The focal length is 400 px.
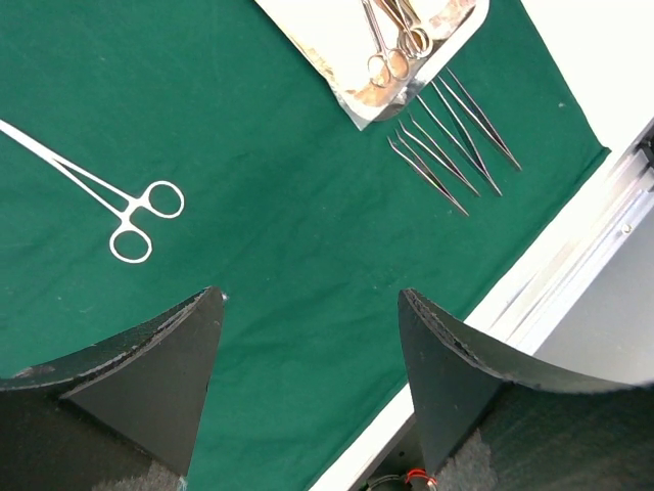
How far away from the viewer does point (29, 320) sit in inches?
11.98

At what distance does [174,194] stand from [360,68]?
0.190m

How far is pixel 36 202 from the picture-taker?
0.296m

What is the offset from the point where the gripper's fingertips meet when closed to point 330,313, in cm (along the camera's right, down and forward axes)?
(1.0, 4.3, 23.1)

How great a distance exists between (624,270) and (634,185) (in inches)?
4.15

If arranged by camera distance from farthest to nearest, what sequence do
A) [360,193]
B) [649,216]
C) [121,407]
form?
[649,216], [360,193], [121,407]

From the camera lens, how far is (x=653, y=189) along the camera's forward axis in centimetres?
49.6

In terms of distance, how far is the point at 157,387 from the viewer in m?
0.092

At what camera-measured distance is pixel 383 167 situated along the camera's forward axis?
37.5 cm

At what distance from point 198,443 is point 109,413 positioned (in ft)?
1.080

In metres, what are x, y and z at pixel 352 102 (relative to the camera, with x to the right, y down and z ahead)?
(0.023, -0.127, 0.346)

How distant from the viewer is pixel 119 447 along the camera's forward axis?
0.246 ft

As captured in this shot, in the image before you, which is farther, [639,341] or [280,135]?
[639,341]

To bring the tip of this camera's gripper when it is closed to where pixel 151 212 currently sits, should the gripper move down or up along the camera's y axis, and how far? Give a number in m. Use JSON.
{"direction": "up", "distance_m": 0.047}

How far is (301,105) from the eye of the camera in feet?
1.131

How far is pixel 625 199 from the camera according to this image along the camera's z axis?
1.585 feet

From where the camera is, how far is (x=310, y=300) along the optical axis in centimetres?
37.2

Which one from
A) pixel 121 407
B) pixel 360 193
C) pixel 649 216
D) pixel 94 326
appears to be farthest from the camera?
pixel 649 216

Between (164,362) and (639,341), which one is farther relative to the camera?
(639,341)

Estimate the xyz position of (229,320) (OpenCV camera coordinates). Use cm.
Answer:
(-8.3, 6.1, 35.1)

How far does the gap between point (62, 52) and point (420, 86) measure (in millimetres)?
289

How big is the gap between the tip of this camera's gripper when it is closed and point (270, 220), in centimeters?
21.0

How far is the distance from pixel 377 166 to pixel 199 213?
0.165 meters

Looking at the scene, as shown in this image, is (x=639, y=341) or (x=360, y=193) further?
(x=639, y=341)

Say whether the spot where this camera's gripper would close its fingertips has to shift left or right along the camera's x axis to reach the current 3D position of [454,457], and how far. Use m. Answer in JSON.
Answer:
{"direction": "right", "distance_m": 0.033}

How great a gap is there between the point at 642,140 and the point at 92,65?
581 millimetres

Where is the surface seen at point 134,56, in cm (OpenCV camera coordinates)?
(-14.5, -14.7, 30.3)
